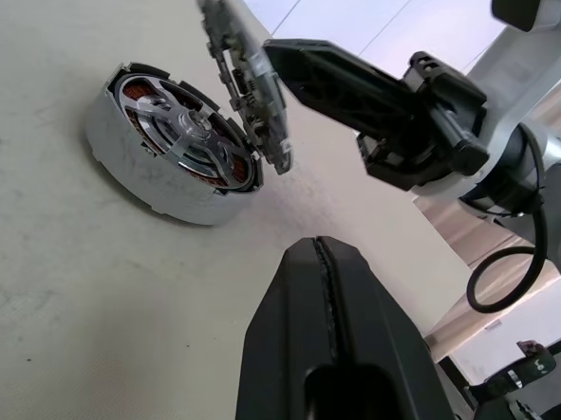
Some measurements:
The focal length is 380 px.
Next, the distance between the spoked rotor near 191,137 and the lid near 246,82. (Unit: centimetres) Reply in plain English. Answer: That's roughly 4.0 cm.
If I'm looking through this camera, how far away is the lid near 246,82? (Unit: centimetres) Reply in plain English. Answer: It's about 16.7 cm away.
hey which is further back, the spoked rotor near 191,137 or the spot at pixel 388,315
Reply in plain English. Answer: The spoked rotor near 191,137 is farther.
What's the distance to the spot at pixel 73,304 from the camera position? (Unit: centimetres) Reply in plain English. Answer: Estimated at 11.8 cm.
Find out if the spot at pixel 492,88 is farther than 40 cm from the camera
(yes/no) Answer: No
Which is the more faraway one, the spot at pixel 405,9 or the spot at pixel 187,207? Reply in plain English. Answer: The spot at pixel 405,9 is deeper.
